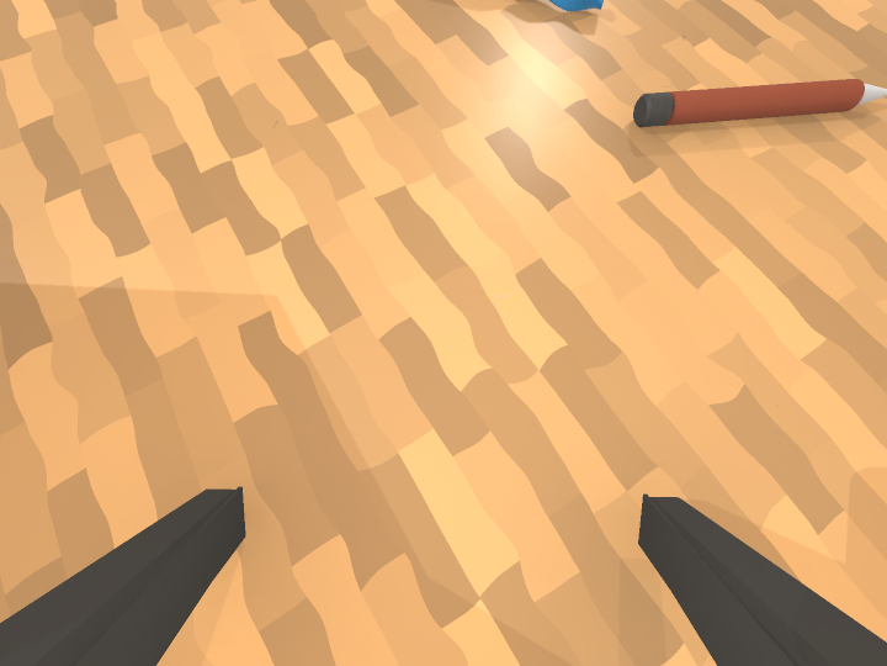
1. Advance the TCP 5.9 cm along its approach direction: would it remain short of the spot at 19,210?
No.
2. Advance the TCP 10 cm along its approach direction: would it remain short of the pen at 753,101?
No.
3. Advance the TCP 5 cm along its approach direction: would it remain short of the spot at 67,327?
No.
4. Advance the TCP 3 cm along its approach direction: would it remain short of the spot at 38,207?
Yes.
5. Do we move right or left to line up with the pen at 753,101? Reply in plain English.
Right, that's it.
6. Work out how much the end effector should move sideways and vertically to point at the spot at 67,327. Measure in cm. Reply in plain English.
Just 10.4 cm to the left and 4.0 cm up.
